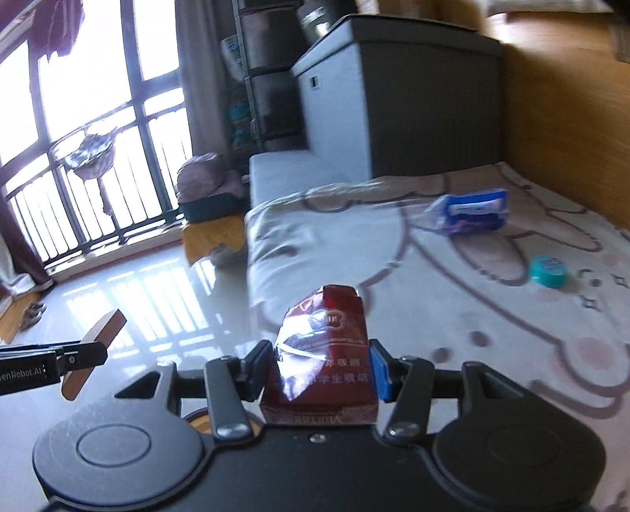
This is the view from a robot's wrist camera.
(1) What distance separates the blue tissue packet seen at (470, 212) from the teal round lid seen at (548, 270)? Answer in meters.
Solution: 0.133 meters
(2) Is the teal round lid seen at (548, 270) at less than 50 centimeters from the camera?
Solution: Yes
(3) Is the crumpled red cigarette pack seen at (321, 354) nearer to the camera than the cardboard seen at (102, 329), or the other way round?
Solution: The crumpled red cigarette pack
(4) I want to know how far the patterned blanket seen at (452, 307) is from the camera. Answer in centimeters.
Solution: 27.3 centimeters
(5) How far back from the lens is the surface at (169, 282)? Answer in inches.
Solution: 57.7 inches
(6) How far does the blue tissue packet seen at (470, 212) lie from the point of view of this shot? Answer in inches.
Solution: 14.0 inches
